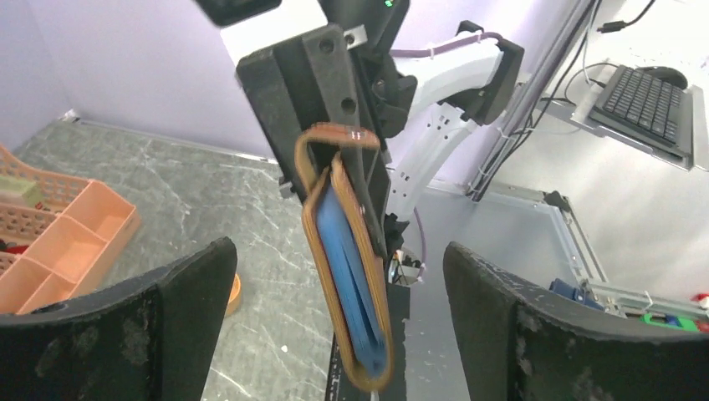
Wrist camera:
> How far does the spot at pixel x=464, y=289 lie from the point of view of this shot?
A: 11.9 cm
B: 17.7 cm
A
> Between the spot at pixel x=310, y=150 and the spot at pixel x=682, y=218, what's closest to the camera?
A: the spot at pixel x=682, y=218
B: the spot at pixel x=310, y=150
B
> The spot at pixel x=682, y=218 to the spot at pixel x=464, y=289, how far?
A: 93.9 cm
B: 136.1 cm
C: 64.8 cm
B
